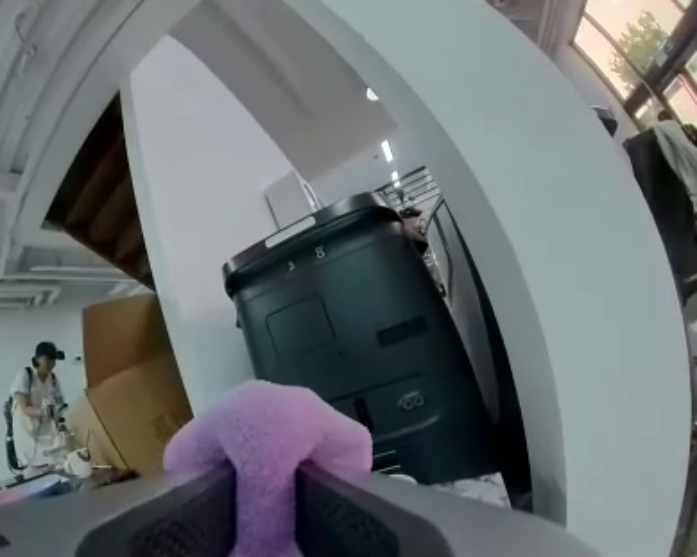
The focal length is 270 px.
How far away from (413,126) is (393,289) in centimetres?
33.6

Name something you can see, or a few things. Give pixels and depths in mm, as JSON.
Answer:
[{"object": "cloth", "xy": [257, 552], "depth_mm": 72}]

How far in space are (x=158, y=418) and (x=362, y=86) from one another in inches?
193.03

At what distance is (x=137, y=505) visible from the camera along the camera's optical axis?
1.58 inches

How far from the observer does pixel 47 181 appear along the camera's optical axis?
3.668 ft

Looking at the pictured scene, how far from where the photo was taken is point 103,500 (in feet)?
0.121

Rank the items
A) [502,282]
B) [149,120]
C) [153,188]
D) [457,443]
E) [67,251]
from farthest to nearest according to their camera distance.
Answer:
[67,251]
[149,120]
[153,188]
[457,443]
[502,282]

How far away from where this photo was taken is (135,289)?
3106mm

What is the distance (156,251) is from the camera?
0.782 m

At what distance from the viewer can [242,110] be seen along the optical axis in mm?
2630

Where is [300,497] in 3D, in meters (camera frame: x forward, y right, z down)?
(0.083, -0.014, 0.083)

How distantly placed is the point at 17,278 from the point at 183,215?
8.441 ft

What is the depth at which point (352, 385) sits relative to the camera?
60.4 centimetres

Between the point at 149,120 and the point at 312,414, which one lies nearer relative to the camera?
the point at 312,414

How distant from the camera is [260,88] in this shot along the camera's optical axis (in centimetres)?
322.0

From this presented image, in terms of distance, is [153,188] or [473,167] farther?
[153,188]

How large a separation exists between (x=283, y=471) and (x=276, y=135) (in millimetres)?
4751

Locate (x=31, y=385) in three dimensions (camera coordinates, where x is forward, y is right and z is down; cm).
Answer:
(102.1, -232.1, 71.9)
